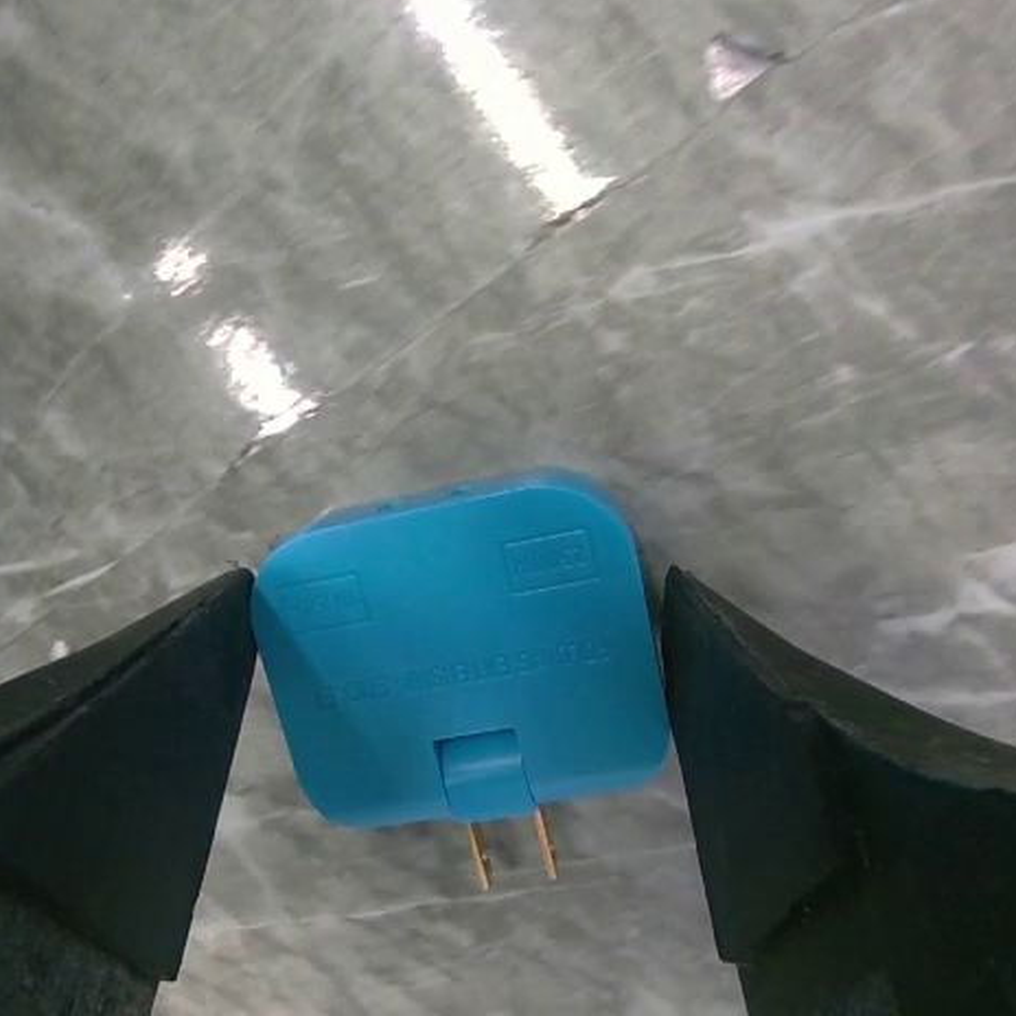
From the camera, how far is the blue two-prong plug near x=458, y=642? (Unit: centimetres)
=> I'd estimate 13.7 centimetres.
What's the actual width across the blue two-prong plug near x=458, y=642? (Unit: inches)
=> About 2.5 inches, judging by the image.
